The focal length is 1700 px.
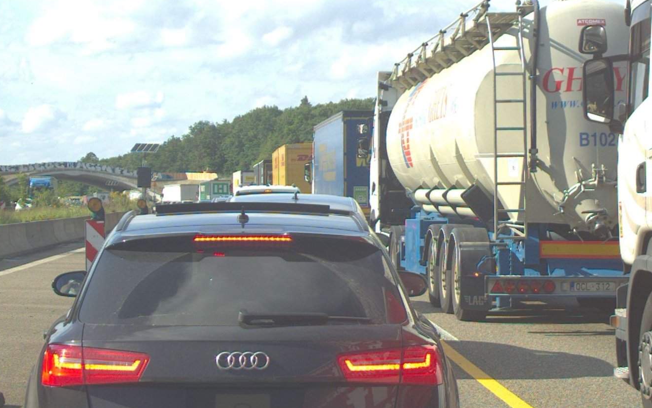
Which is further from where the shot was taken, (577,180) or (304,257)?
(577,180)

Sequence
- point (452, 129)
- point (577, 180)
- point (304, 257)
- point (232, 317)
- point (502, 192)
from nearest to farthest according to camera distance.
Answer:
point (232, 317) → point (304, 257) → point (577, 180) → point (502, 192) → point (452, 129)

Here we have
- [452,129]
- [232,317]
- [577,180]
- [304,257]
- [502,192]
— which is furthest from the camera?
[452,129]

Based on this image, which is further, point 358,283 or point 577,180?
point 577,180

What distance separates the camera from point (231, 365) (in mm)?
6468

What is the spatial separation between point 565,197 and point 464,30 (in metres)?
4.24

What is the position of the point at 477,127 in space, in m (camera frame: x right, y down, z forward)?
(1.81, -0.91, 20.34)

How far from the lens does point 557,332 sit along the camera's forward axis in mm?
19618

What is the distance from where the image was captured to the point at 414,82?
30083 mm

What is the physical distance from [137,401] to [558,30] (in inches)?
512

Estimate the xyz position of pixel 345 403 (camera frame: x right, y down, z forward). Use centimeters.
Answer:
(8, 77, 657)

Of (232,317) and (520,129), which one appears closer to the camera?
(232,317)

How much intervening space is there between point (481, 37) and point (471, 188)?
2.41 meters

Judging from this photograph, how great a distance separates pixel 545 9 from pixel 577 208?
230 centimetres

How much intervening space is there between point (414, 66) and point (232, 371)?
22.9m

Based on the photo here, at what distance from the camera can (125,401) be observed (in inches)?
255

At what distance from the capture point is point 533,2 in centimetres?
1946

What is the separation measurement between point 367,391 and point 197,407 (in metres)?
0.66

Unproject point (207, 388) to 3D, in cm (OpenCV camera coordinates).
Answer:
(-45, 70, 644)

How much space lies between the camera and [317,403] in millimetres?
6358

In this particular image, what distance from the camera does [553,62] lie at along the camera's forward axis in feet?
61.4

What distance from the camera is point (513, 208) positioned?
1857 centimetres

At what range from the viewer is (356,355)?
649cm
